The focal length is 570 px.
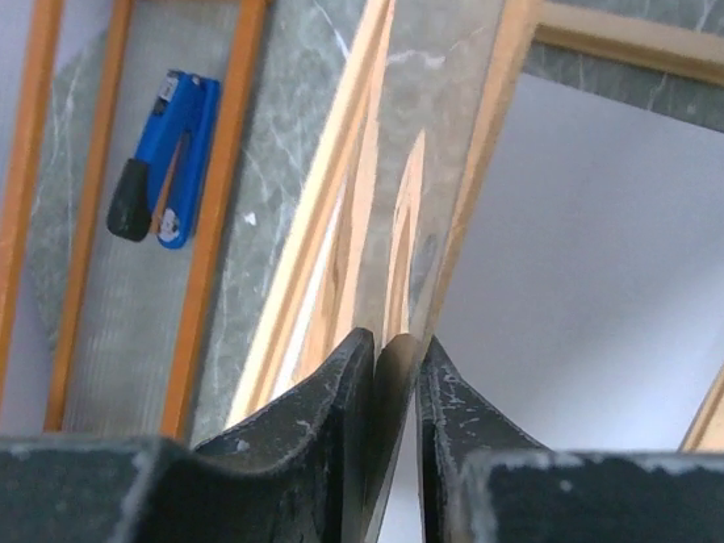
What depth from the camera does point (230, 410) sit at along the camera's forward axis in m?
0.500

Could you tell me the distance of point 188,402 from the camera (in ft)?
1.758

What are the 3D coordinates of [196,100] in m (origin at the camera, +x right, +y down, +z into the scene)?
(-0.137, -0.144, 0.492)

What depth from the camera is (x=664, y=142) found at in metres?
0.332

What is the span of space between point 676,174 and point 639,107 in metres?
0.049

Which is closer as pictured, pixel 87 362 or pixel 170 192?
pixel 170 192

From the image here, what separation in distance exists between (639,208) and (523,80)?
11.8 centimetres

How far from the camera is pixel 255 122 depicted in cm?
50.8

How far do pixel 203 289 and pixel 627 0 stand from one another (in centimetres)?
39.5

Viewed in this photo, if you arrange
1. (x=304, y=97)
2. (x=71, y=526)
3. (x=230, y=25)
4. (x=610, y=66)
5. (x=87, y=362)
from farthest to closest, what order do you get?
(x=87, y=362) > (x=230, y=25) > (x=304, y=97) > (x=610, y=66) > (x=71, y=526)

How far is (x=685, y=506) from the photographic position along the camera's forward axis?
0.099 feet

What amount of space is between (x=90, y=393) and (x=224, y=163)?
0.949 ft

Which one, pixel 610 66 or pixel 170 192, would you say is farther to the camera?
pixel 170 192

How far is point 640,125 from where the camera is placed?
340 millimetres

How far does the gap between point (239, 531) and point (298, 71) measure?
47.5cm

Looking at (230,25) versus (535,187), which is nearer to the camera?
(535,187)

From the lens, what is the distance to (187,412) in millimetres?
537

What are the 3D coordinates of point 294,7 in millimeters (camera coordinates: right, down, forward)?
(-55, -223, 486)

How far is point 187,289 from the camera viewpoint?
51.7cm

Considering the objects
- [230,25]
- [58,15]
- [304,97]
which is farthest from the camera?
[230,25]

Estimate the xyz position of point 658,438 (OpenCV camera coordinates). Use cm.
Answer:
(18.4, 10.3, 33.2)

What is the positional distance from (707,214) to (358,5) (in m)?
0.305

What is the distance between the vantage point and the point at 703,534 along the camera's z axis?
0.029 meters
